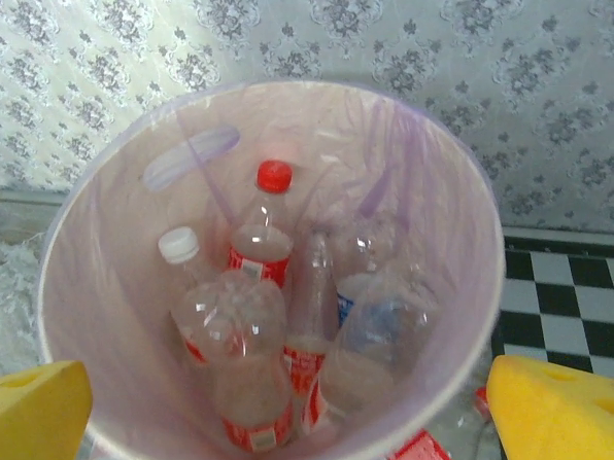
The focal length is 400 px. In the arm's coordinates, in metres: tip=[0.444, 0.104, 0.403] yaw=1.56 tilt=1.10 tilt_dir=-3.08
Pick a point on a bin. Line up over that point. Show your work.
Bin: at (99, 247)
Spot straight below the gripper: (319, 448)
Gap right in the image ≈ -0.148 m
Gap up in the image ≈ 0.131 m
Image right, in the arm's axes = (cos(yaw), sin(yaw)) = (cos(1.56), sin(1.56)) = (0.011, 1.000)
Image up, in the arm's axes = (-sin(yaw), cos(yaw)) = (-1.000, 0.011)
Move = gap right × image right + gap up × image up = -0.148 × (0.011, 1.000) + 0.131 × (-1.000, 0.011) = (-0.133, -0.147) m
New position = tip + move = (0.444, 0.104) + (-0.133, -0.147) = (0.311, -0.043) m
Length of the move = √((-0.133)² + (-0.147)²) = 0.198 m
Lined up before the move (within 0.02 m)? 0.198 ≥ 0.02, so no
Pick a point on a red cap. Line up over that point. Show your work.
Red cap: at (274, 175)
Spot straight below the gripper: (319, 448)
Gap right in the image ≈ -0.030 m
Gap up in the image ≈ 0.217 m
Image right, in the arm's axes = (cos(yaw), sin(yaw)) = (cos(1.56), sin(1.56)) = (0.011, 1.000)
Image up, in the arm's axes = (-sin(yaw), cos(yaw)) = (-1.000, 0.011)
Move = gap right × image right + gap up × image up = -0.030 × (0.011, 1.000) + 0.217 × (-1.000, 0.011) = (-0.217, -0.028) m
New position = tip + move = (0.444, 0.104) + (-0.217, -0.028) = (0.227, 0.076) m
Length of the move = √((-0.217)² + (-0.028)²) = 0.219 m
Lined up before the move (within 0.02 m)? 0.219 ≥ 0.02, so no
